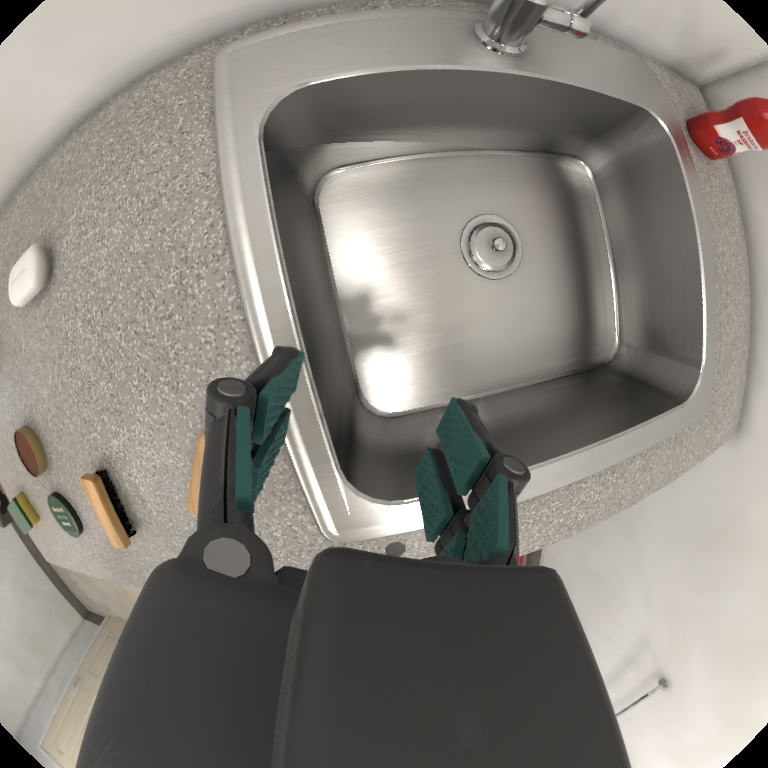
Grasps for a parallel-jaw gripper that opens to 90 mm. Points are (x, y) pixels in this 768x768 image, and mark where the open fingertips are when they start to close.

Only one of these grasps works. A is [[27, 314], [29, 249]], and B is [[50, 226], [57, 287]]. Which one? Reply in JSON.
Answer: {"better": "A", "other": "slips"}

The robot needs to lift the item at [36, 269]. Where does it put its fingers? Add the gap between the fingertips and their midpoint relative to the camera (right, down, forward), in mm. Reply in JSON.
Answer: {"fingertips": [[44, 233], [49, 295]], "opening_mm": 76, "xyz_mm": [-366, -130, 168]}

